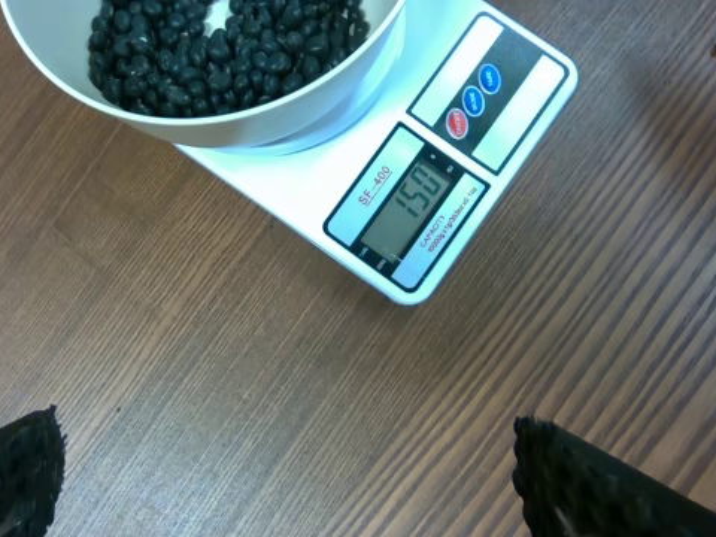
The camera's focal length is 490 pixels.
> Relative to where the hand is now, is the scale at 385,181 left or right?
right
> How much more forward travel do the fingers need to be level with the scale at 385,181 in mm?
about 164 mm
